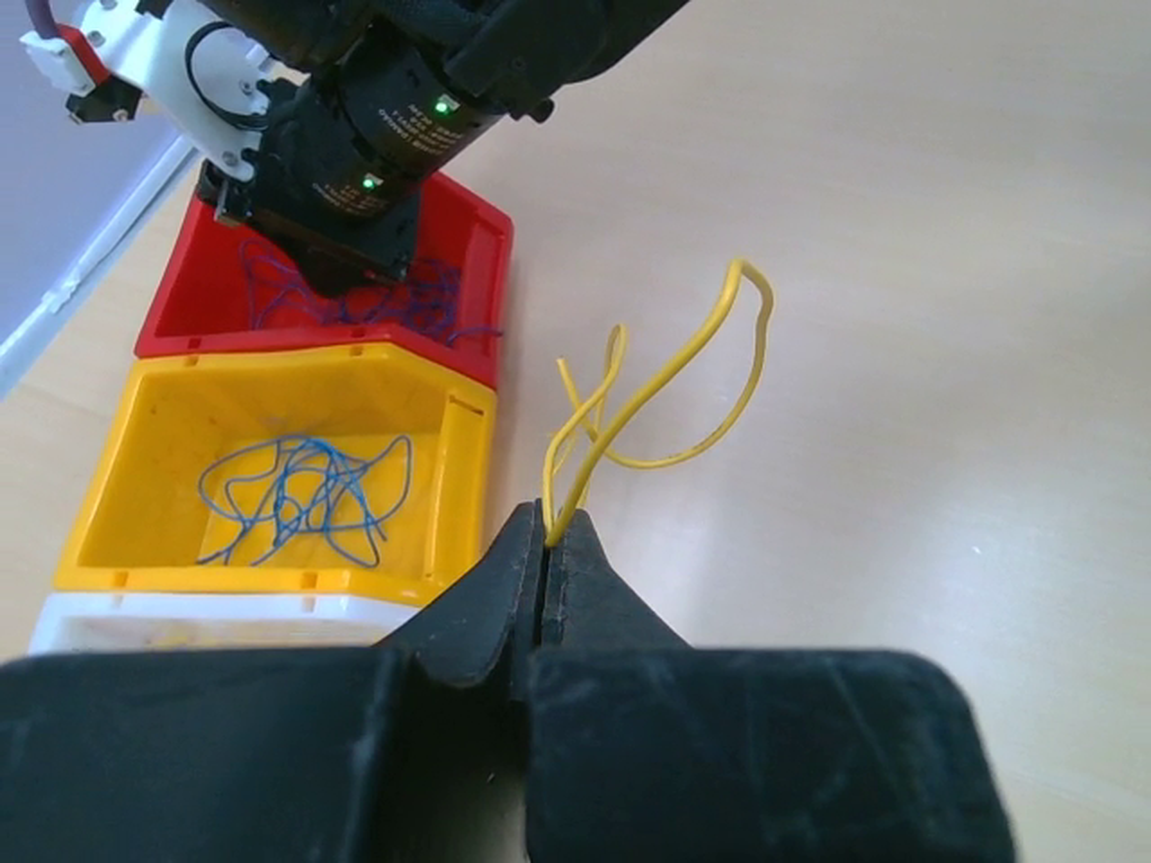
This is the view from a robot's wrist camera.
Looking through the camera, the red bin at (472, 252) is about 40.0 centimeters away.
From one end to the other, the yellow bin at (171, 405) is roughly 18.1 centimeters.
